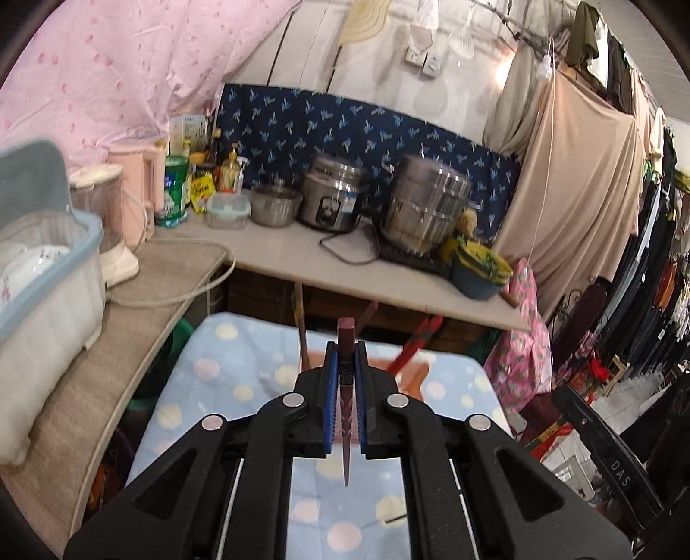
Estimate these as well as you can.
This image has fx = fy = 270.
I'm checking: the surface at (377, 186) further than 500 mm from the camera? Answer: Yes
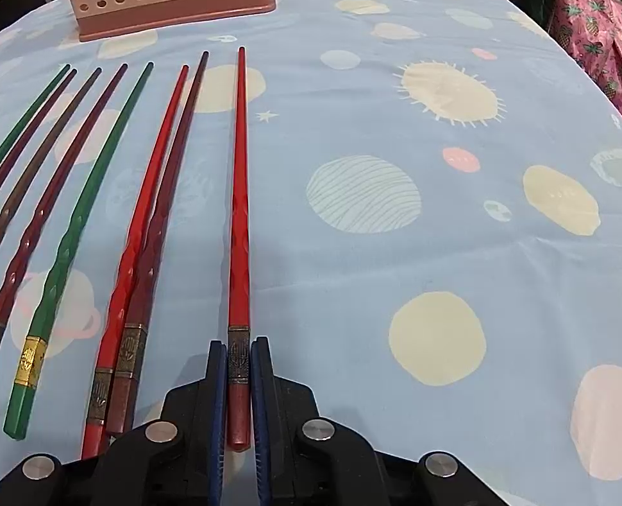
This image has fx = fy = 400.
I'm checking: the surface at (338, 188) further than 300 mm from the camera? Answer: No
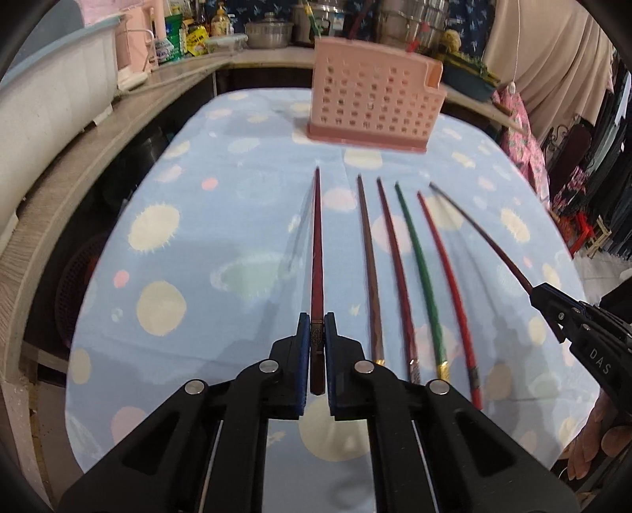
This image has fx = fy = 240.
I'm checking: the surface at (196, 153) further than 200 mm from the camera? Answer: Yes
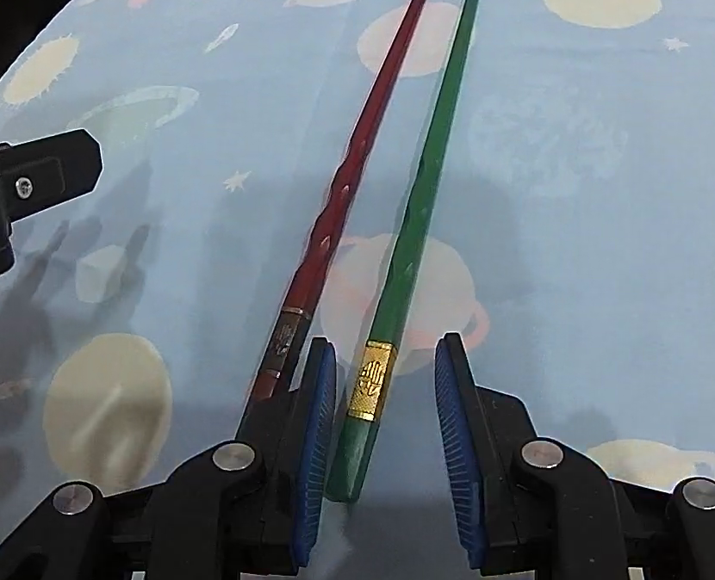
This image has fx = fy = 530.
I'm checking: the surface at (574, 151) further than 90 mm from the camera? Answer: Yes
